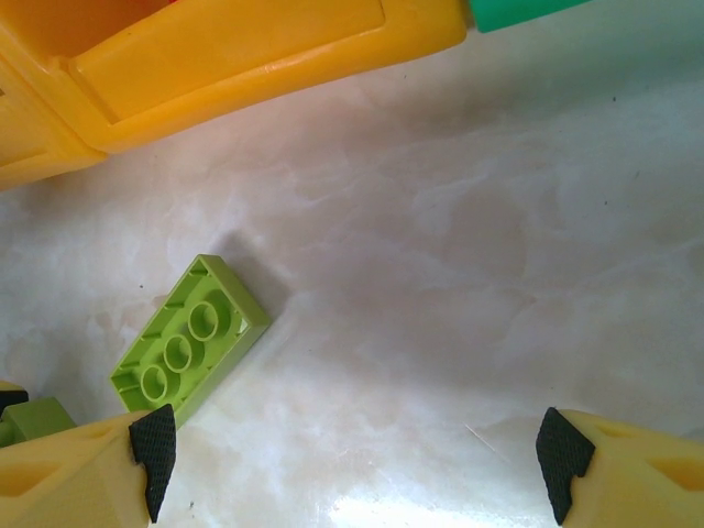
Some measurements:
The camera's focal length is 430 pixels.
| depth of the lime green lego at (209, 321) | 14.7 cm |
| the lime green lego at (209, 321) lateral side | left |
